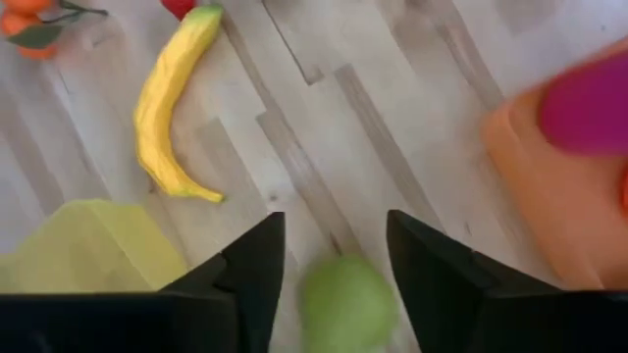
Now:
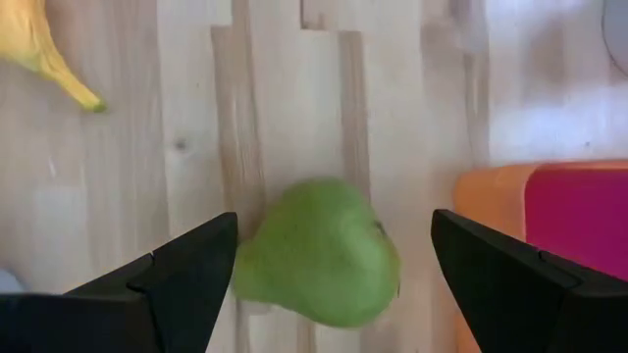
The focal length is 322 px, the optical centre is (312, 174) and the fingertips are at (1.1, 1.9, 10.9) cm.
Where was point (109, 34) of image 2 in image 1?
[209, 156]
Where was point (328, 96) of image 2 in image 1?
[348, 120]
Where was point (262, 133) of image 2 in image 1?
[317, 167]
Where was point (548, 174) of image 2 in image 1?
[556, 88]
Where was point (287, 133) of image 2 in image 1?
[333, 159]
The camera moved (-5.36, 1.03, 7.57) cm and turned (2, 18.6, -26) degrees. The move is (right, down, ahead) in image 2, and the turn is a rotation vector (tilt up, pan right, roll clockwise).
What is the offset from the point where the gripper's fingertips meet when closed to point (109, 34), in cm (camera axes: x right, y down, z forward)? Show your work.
In image 1: (209, 156)
Lens distortion: small
Without the rotation = (209, 156) rotated by (-2, -18.6, 26) degrees = (101, 88)
Parallax in y = 88 - 34 = 54 px
Pixels from centre = 88 - 174 = -86 px
Depth = (focal length · move down - pixels from centre · move ahead) / parallax = (322 · 1.03 - (-86) · 7.57) / 54 = (331.66 - (-651.02)) / 54 = 982.68 / 54 = 18.2 cm
Right of the camera ≈ -11.6 cm
Down from the camera ≈ -8.0 cm
From the fingertips = (right, down, depth) - fingertips = (-11.6, -8.0, 18.2) - (1.1, 1.9, 10.9) = (-12.7, -9.9, 7.3) cm
Between the fingers? no
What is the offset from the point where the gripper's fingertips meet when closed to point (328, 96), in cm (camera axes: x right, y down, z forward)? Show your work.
In image 1: (348, 120)
Lens distortion: small
Without the rotation = (348, 120) rotated by (-2, -18.6, 26) degrees = (264, 129)
Parallax in x = 264 - 328 = -64 px
Pixels from centre = 264 - 312 = -48 px
Depth = (focal length · move right - pixels from centre · move ahead) / parallax = (322 · (-5.36) - (-48) · 7.57) / (-64) = (-1725.92 - (-363.36)) / (-64) = -1362.56 / (-64) = 21.3 cm
Right of the camera = (x - centre x) · depth / focal length = (328 - 312) · 21.3 / 322 = 1.1 cm
Down from the camera = (y - centre y) · depth / focal length = (96 - 174) · 21.3 / 322 = -5.2 cm
From the fingertips = (right, down, depth) - fingertips = (1.1, -5.2, 21.3) - (1.1, 1.9, 10.9) = (0.0, -7.1, 10.4) cm
Between the fingers? no
